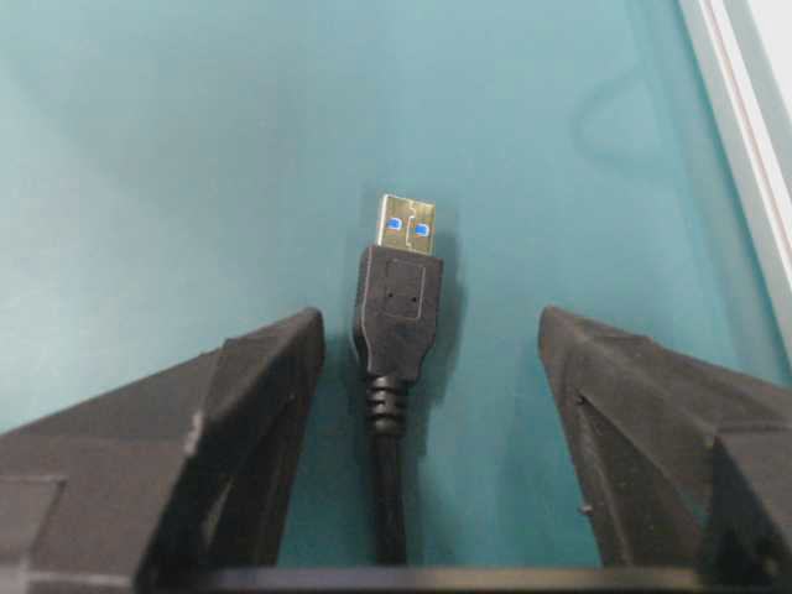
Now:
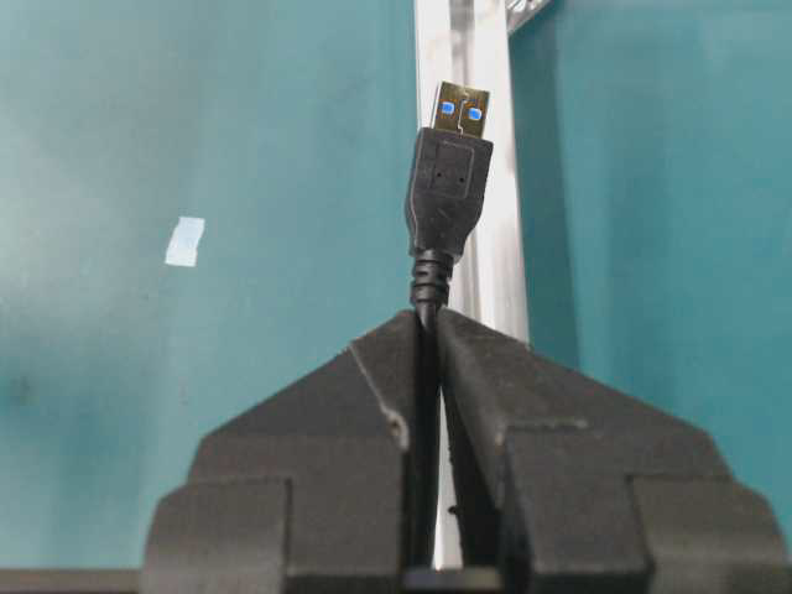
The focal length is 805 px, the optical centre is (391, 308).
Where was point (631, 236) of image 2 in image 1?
out of view
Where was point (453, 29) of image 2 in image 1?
out of view
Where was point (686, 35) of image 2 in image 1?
out of view
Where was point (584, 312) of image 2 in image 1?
out of view
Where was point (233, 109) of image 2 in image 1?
out of view
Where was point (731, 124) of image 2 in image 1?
out of view
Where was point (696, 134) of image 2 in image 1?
out of view
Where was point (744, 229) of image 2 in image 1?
out of view
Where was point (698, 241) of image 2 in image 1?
out of view
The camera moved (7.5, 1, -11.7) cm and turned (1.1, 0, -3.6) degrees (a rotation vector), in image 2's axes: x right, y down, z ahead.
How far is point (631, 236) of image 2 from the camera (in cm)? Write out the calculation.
In image 1: out of view, so can't triangulate
Estimated depth ≈ 27.3 cm
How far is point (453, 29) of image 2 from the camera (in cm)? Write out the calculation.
In image 1: out of view, so can't triangulate
Estimated depth ≈ 26.6 cm
